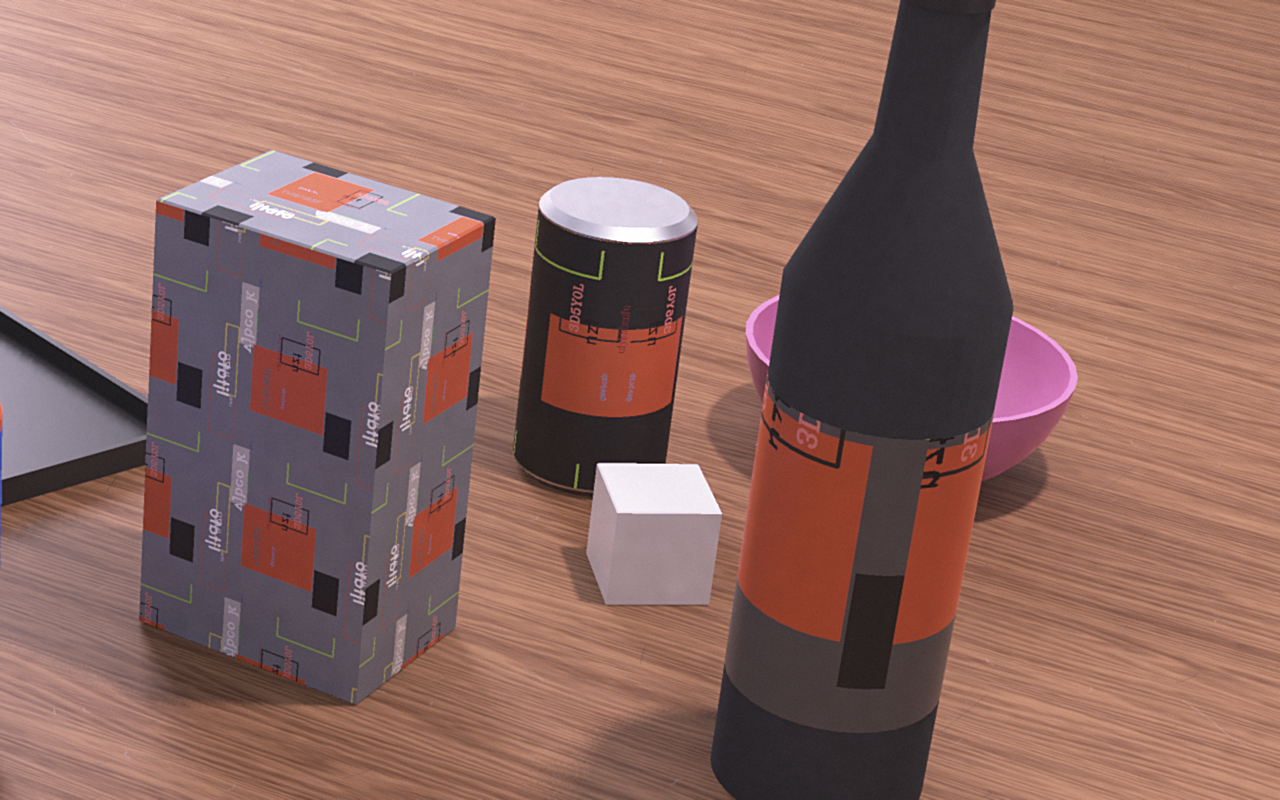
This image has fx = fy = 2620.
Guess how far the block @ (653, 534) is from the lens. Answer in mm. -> 1011
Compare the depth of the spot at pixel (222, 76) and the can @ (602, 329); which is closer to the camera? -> can @ (602, 329)
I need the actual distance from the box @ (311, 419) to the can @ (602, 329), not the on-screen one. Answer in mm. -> 198
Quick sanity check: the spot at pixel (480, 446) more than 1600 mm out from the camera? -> No.
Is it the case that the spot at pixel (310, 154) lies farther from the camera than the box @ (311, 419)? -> Yes.
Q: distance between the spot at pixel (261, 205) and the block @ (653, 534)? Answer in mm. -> 210
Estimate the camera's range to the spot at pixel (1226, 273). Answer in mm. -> 1438
